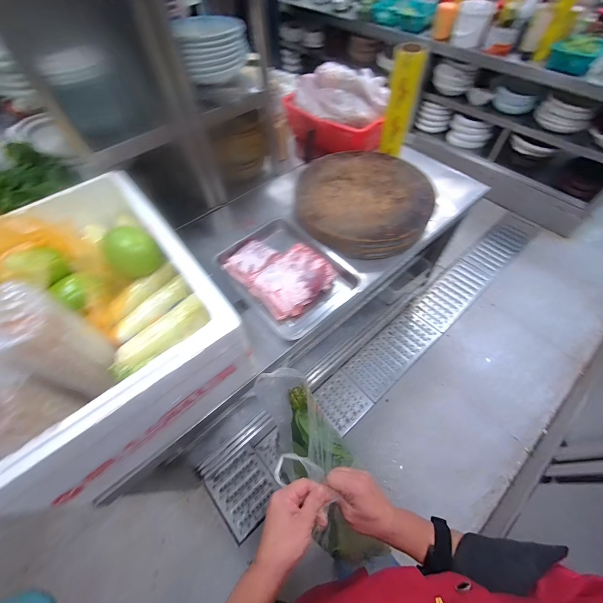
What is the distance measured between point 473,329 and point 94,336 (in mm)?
1861

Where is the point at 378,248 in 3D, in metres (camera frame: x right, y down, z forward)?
(0.230, -0.159, 0.844)

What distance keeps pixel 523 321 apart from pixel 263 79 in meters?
1.931

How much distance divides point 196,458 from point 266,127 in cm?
132.3

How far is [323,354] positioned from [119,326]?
3.021 feet

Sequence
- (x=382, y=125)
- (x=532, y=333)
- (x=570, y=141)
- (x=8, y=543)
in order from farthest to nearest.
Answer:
1. (x=570, y=141)
2. (x=532, y=333)
3. (x=8, y=543)
4. (x=382, y=125)

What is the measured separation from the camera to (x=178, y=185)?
971 mm

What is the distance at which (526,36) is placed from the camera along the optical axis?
1691 millimetres

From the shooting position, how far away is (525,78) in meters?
1.789

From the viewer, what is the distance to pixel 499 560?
1.112 ft

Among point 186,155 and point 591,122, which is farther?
point 591,122

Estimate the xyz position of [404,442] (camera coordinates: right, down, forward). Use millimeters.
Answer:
(504, 692, 1376)

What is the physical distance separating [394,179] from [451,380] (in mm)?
1142

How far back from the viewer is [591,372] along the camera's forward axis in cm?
150.5

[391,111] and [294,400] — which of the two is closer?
[294,400]

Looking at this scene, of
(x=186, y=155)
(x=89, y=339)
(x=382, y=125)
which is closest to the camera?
(x=89, y=339)

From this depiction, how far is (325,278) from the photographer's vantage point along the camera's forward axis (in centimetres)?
79.5

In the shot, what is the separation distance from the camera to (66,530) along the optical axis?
118.8cm

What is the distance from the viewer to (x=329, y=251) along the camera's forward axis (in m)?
0.896

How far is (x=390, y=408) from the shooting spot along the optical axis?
1.452 meters

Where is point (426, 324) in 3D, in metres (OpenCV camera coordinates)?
(0.769, 0.141, 1.729)

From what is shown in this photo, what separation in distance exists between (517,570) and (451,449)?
121.8cm
